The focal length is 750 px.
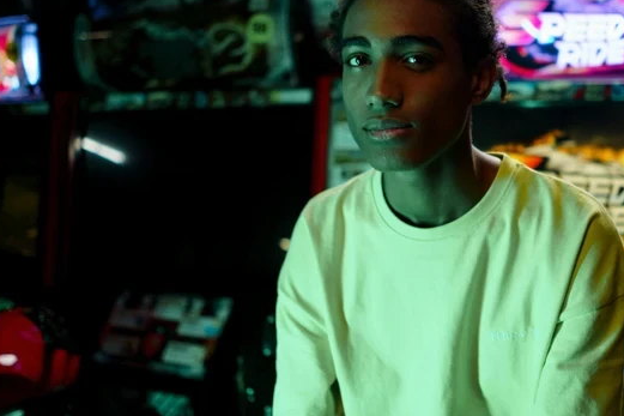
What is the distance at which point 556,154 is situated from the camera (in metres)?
2.76

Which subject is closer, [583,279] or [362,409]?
[583,279]

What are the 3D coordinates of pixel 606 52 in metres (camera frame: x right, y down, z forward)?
(1.06, -0.56, 2.63)

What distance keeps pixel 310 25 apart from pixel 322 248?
1975 millimetres

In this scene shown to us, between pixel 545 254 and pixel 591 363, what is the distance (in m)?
0.20

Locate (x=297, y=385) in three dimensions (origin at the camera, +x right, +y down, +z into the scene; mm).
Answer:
(-28, 369, 1572)

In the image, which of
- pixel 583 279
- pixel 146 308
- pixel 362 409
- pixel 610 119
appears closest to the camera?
pixel 583 279

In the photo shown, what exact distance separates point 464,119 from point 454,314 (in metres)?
0.37

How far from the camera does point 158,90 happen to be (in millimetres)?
3471

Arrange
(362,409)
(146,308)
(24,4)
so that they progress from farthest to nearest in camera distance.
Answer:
(24,4), (146,308), (362,409)

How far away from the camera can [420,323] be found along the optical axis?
1442 mm

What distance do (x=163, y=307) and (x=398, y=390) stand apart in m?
2.10

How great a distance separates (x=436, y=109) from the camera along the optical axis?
1345mm

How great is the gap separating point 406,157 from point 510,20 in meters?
1.63

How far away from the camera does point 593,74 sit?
8.73 ft

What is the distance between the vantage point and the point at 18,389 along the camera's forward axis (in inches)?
116

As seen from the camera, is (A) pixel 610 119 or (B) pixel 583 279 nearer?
(B) pixel 583 279

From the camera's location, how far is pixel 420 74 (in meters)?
1.35

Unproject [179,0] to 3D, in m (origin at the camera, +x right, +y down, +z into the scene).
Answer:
(-0.60, -0.95, 3.53)

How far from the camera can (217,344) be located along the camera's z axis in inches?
127

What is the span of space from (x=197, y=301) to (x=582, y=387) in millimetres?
2327

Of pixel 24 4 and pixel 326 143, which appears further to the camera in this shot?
pixel 24 4

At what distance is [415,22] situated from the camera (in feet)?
4.42
